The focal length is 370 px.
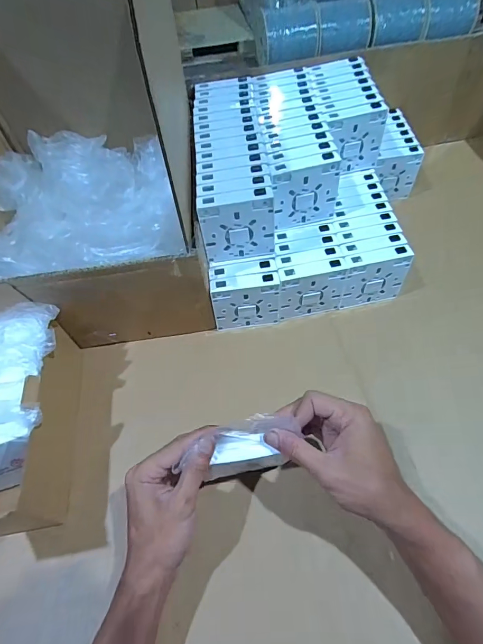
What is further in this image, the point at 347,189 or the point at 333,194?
the point at 347,189

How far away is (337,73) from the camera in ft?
1.767

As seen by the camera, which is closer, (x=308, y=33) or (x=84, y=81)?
(x=84, y=81)

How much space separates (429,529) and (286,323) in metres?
0.287

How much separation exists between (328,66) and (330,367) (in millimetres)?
445

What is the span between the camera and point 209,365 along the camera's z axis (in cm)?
48.8

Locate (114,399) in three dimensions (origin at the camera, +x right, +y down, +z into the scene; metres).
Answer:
(-0.160, 0.098, 0.466)

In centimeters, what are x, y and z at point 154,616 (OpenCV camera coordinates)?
(-7.0, 23.7, 29.7)

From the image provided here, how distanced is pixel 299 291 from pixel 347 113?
0.243m

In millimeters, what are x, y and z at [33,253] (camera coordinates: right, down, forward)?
(-250, -82, 443)

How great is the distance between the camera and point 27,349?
38.6 cm

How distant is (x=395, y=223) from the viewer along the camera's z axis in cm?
48.7

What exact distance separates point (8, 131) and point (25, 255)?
24.1 centimetres

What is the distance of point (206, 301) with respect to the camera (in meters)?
0.459

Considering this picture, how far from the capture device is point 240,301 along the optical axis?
18.46 inches

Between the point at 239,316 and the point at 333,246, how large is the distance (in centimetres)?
15.3

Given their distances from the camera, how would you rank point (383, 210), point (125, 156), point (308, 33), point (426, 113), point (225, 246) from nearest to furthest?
1. point (225, 246)
2. point (383, 210)
3. point (125, 156)
4. point (426, 113)
5. point (308, 33)

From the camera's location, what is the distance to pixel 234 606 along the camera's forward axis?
0.343 metres

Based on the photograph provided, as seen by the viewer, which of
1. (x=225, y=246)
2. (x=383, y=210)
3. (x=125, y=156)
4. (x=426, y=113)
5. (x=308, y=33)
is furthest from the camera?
(x=308, y=33)

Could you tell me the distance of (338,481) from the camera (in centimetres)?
30.1

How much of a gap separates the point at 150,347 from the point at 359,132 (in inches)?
16.08

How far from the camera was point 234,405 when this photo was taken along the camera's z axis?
1.520 ft

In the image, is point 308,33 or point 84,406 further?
point 308,33
